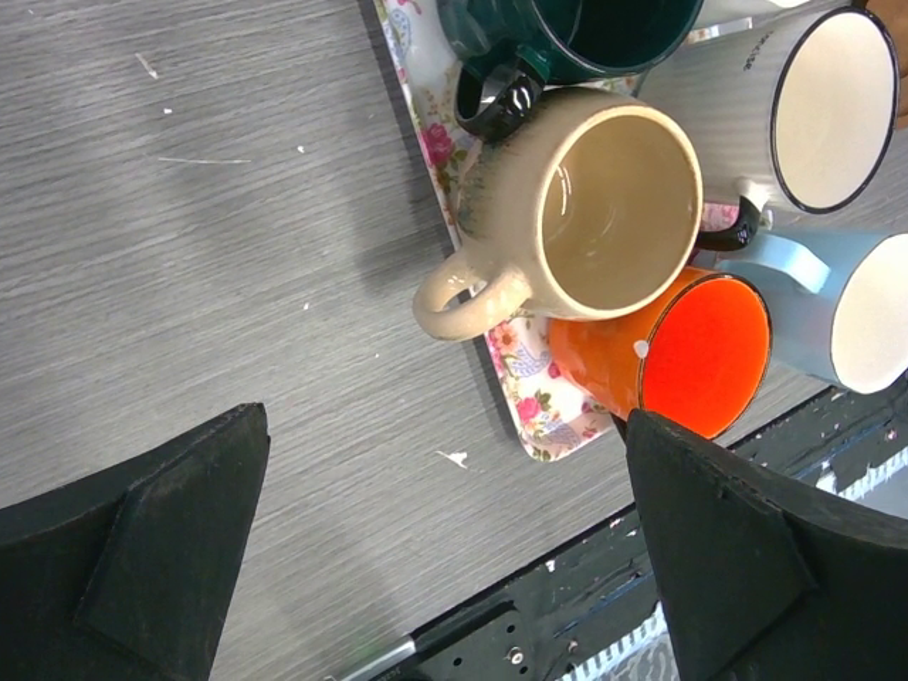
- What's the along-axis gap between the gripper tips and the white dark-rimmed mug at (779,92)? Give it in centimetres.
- Looks like 16.2 centimeters.
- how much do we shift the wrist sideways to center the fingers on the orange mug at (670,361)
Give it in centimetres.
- 10.3 centimeters to the right, approximately.
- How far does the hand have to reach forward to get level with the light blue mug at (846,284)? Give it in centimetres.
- About 12.4 centimeters, forward only.
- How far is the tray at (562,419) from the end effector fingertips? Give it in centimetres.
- 24.3 centimeters from the fingertips.
